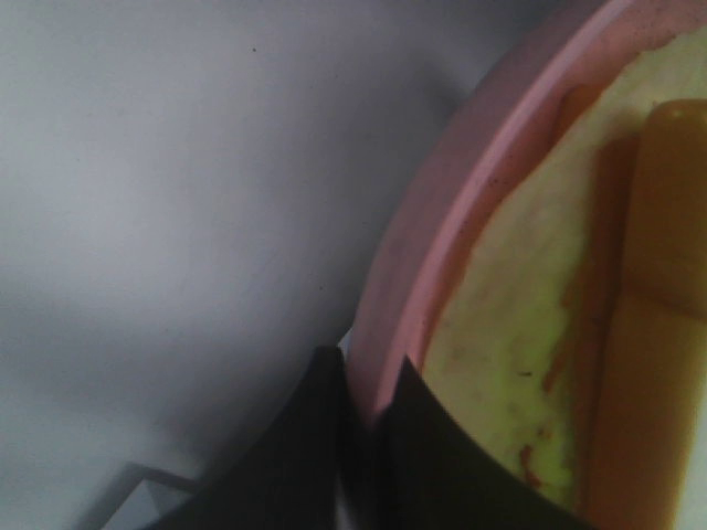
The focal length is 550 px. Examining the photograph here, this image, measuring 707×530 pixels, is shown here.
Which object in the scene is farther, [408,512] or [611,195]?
[611,195]

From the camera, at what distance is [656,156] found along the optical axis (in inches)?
4.71

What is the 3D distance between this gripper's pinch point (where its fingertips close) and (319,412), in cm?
3.3

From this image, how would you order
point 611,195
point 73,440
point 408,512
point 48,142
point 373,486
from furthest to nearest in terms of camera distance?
point 73,440 > point 48,142 > point 611,195 > point 373,486 > point 408,512

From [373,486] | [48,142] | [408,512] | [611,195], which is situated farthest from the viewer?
[48,142]

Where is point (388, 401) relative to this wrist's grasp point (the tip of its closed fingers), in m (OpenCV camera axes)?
(0.006, -0.005, -0.028)

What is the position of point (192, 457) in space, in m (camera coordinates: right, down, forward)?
(-0.071, 0.095, 0.246)

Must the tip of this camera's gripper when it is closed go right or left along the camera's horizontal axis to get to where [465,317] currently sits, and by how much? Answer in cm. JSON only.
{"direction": "right", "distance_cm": 2.6}

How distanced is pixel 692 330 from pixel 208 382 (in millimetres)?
185

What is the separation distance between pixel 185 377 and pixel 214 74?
0.122 metres

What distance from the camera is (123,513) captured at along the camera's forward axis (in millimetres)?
220

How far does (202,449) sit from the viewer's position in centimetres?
24.7

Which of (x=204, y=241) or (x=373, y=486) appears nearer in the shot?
(x=373, y=486)

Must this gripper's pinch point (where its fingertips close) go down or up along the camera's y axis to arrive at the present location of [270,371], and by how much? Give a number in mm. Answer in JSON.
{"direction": "down", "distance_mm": 28}

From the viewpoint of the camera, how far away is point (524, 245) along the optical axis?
0.130 metres

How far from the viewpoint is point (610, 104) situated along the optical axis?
0.123 meters

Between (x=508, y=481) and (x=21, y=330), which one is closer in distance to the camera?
(x=508, y=481)

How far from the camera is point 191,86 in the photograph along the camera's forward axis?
0.196 metres

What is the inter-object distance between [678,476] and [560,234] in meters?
0.058

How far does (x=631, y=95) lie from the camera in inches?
4.90

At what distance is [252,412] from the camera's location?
256 millimetres

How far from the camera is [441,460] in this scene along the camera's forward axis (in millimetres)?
75

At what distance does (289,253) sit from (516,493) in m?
0.181

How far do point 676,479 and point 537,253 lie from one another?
0.057m

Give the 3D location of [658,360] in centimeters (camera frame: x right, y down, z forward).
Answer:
(6.7, 2.6, 12.3)

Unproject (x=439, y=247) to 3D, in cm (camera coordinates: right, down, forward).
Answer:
(1.5, 0.1, 9.7)

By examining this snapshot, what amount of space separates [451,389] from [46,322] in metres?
0.144
